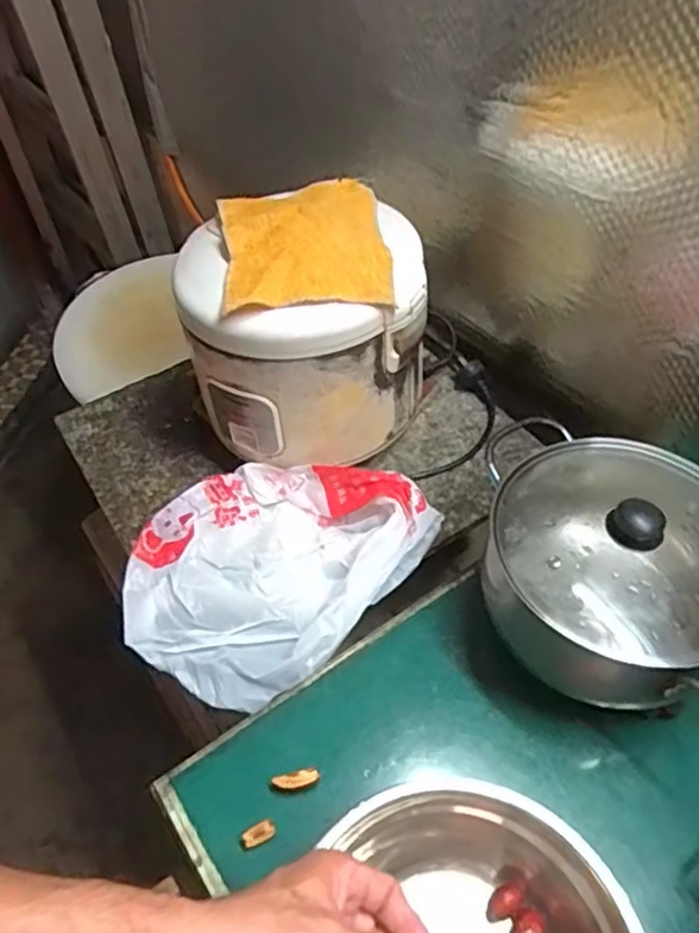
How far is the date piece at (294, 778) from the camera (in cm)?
55.9
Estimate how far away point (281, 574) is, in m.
0.666
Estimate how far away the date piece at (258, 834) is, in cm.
53.8
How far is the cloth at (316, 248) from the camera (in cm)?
68.3
